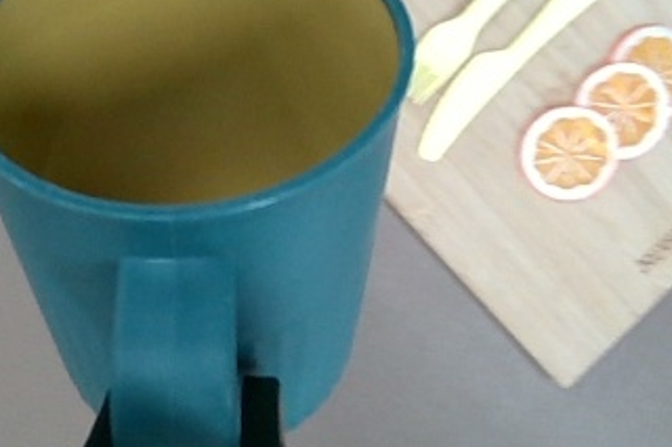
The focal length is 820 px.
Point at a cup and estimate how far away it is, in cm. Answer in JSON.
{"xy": [179, 80], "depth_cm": 19.5}
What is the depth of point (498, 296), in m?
0.493
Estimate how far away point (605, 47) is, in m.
0.491
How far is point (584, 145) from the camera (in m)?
0.486
